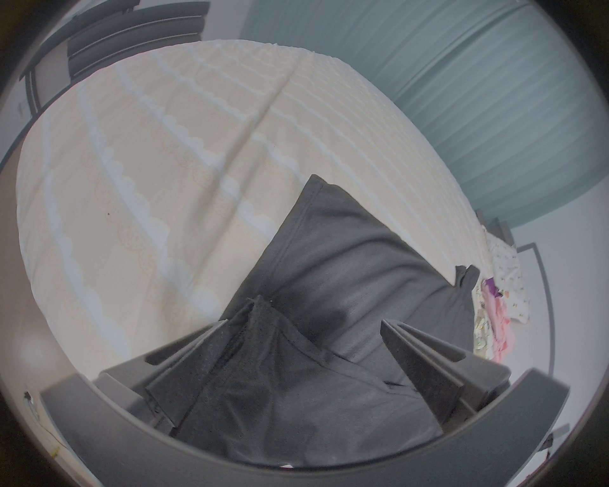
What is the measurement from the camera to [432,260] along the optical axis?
0.265 m

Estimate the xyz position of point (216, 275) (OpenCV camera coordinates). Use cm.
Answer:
(-6.4, 2.3, 11.2)

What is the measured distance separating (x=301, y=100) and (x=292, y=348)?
0.363m

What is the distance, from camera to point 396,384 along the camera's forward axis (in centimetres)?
14.1

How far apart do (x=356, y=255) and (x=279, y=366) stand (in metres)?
0.125

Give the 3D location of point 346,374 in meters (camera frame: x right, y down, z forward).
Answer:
(0.038, 0.116, 0.120)

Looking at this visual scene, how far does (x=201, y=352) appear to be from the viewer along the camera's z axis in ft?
0.198

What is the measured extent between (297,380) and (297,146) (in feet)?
0.798

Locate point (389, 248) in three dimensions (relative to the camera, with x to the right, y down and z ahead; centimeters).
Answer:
(11.0, 0.6, 19.6)

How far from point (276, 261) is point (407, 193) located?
31.2 cm

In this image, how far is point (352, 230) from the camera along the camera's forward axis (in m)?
0.172

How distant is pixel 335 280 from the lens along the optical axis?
14.9cm

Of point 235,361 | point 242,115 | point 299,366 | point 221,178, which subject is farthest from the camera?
point 242,115

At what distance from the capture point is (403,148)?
1.332ft

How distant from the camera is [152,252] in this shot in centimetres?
9.4

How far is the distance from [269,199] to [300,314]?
10.5cm

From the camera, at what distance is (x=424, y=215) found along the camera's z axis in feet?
1.011

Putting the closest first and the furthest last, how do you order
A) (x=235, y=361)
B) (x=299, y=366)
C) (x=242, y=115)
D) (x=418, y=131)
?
(x=235, y=361) < (x=299, y=366) < (x=242, y=115) < (x=418, y=131)

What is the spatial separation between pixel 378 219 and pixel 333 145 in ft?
0.429

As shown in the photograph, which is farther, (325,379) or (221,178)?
(221,178)

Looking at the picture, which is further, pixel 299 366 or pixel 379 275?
pixel 379 275

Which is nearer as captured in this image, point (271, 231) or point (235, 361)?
point (235, 361)

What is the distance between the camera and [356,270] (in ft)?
0.535
